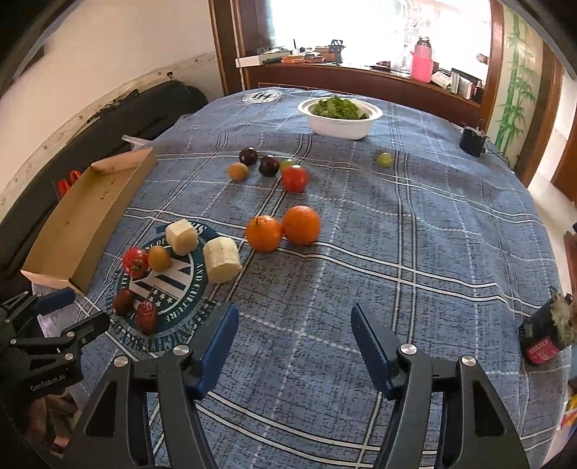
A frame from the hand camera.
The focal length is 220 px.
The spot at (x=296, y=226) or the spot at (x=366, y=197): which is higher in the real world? The spot at (x=296, y=226) is higher.
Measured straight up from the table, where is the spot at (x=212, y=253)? It's 1.0 inches up.
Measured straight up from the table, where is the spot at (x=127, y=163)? It's 0.9 inches up.
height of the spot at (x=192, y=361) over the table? Its height is 3.6 inches.
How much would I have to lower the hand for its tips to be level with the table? I'd estimate 1.7 inches.
